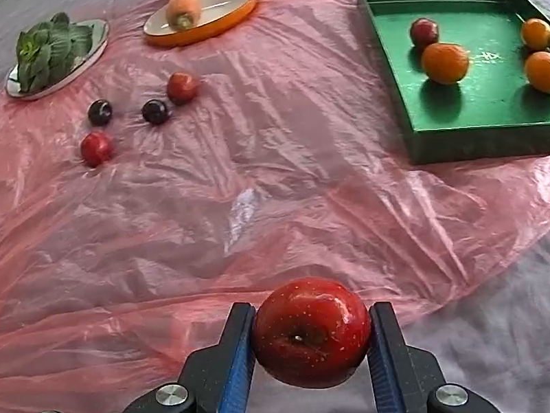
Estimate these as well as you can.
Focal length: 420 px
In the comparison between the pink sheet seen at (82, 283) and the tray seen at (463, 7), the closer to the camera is the pink sheet.
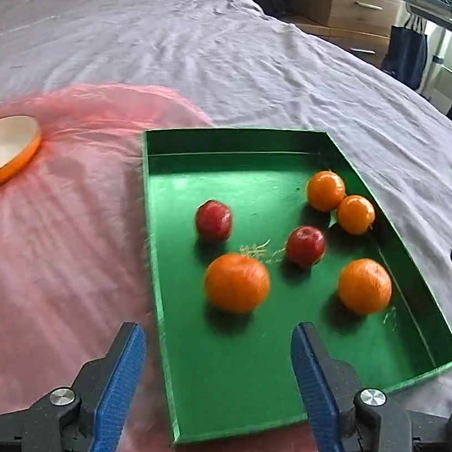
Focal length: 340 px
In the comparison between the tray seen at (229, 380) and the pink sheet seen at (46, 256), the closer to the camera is the tray.
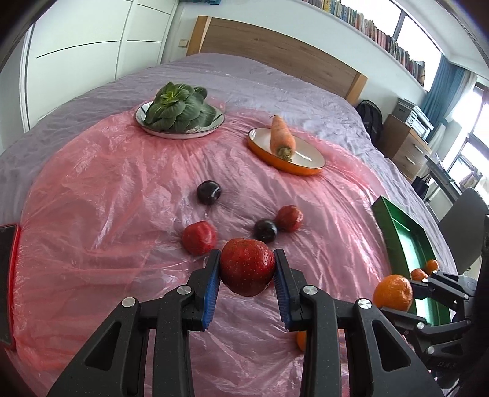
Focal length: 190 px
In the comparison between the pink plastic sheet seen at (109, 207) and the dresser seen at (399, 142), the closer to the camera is the pink plastic sheet.
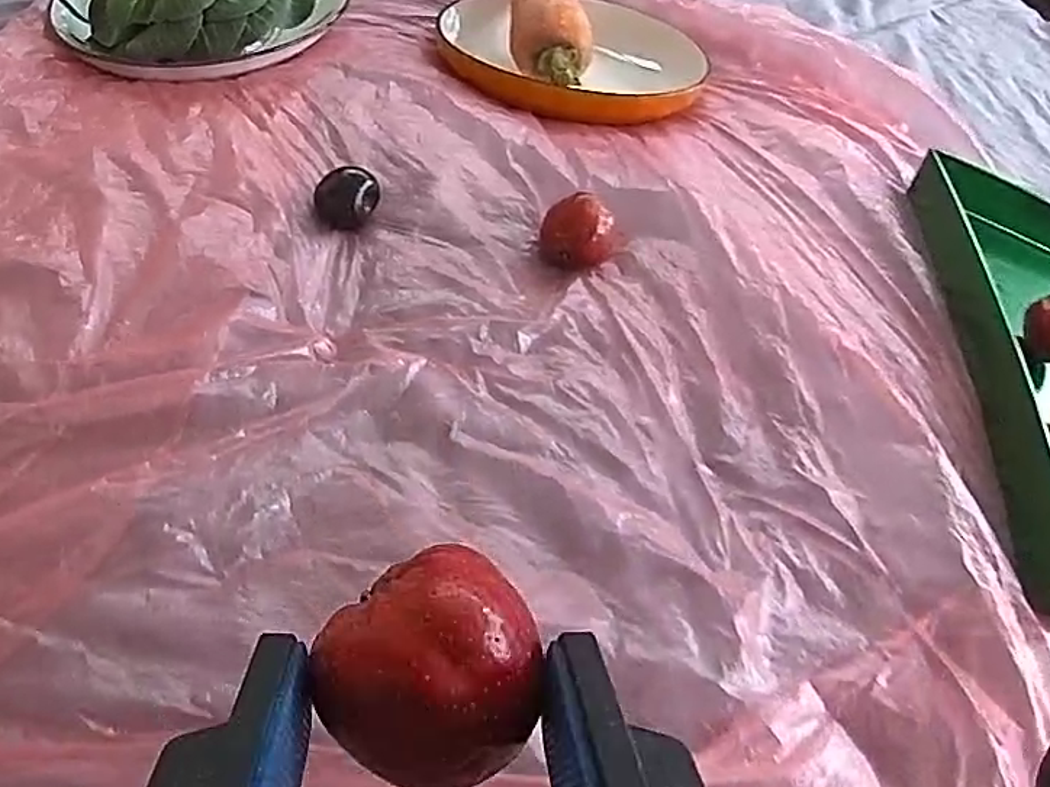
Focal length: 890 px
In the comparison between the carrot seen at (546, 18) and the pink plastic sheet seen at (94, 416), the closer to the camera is the pink plastic sheet.
